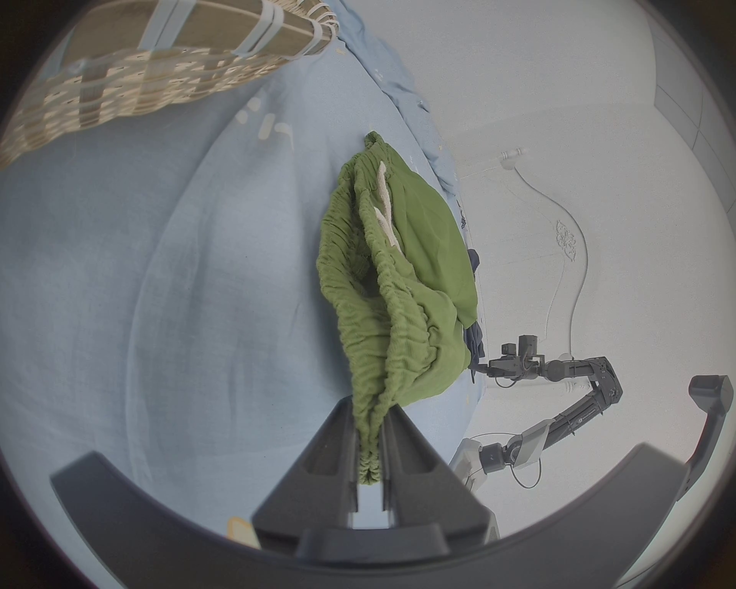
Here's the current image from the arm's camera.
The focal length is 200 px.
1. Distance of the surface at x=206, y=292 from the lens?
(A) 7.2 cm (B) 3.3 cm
(A) 7.2 cm
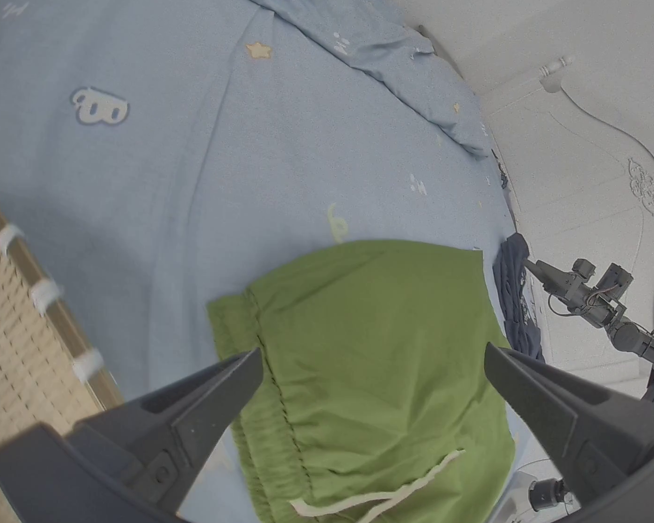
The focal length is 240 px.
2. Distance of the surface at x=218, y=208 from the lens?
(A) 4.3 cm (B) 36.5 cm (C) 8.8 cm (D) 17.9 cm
(D) 17.9 cm
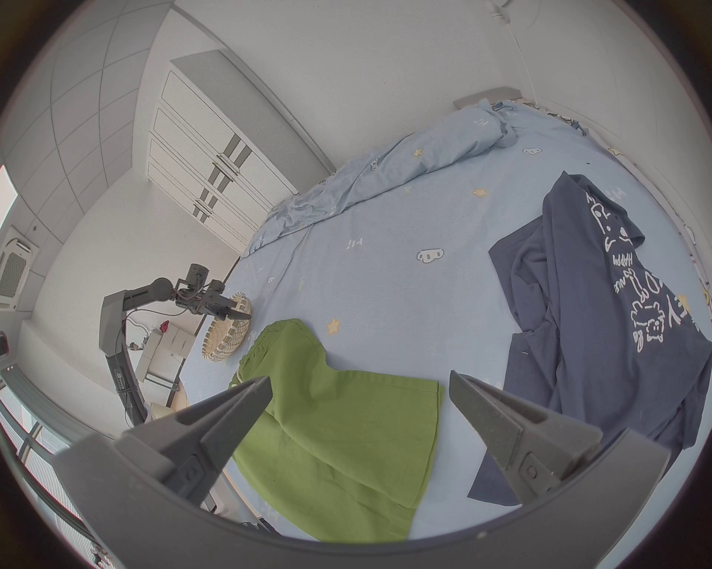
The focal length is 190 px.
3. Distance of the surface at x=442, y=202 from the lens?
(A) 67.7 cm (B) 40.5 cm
(B) 40.5 cm
